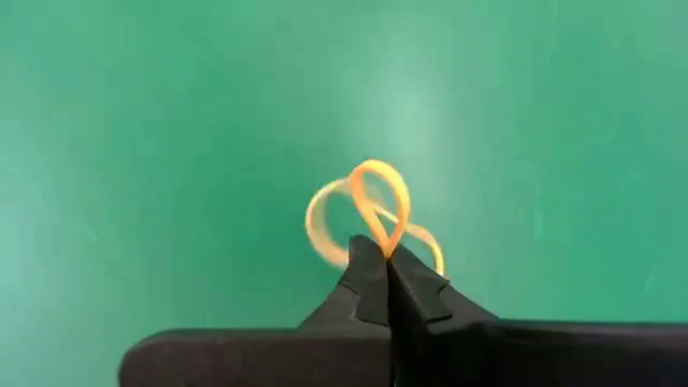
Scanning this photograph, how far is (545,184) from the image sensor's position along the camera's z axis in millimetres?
170

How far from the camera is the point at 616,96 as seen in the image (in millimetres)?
173

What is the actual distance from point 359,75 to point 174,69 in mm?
89

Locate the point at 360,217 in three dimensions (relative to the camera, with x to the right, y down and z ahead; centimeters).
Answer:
(0.6, 1.1, 16.6)

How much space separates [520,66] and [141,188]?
193 mm

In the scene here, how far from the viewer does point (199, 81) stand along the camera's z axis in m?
0.17

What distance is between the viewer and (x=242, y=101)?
16.6 centimetres

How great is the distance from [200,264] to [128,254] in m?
0.03

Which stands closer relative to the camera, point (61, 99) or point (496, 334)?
point (496, 334)

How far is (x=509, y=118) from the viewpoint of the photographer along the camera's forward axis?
6.72 inches

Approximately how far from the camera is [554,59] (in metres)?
0.17

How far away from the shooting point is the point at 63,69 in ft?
0.54

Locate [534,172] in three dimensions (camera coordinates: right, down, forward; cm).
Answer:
(9.1, -1.1, 17.0)

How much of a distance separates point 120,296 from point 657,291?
0.26 m

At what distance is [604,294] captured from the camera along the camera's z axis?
16.9 centimetres

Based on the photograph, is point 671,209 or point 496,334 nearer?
point 496,334
